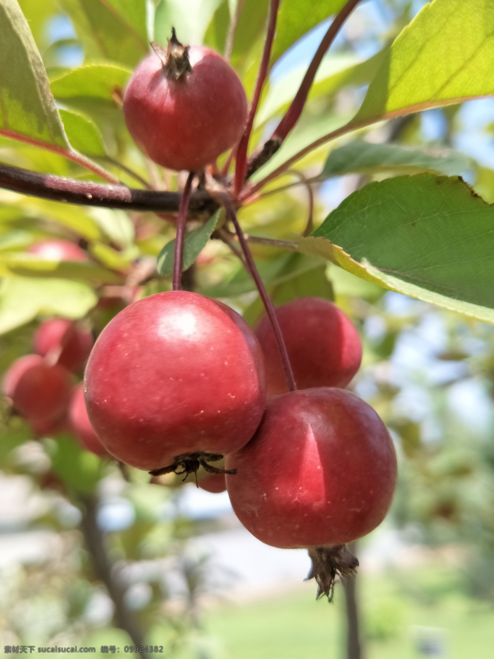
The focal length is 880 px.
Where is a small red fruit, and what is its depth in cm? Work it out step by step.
Position in the image: (315, 476)
Opposite edges: (321, 591), (331, 389)
Span in pixels = √((331 - 321)² + (591 - 389)²) = 202 px
Actual span ≈ 2.8 cm
Depth = focal length × actual span / span in pixels = 880 × 2.8 / 202 = 12.2 cm
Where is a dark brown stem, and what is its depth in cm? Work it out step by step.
Position in the image: (261, 292)
Opposite edges: (225, 194), (295, 389)
Span in pixels = √((295 - 225)² + (389 - 194)²) = 207 px
Actual span ≈ 3.3 cm
Depth = focal length × actual span / span in pixels = 880 × 3.3 / 207 = 14.0 cm
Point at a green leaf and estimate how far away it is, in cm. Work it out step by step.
Position in the image: (392, 160)
Opposite edges: (327, 160), (472, 161)
Span in pixels = √((472 - 327)² + (161 - 160)²) = 145 px
Actual span ≈ 2.6 cm
Depth = focal length × actual span / span in pixels = 880 × 2.6 / 145 = 15.8 cm
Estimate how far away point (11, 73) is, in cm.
12.5
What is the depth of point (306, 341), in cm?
15.0
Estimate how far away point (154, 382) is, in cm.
11.6
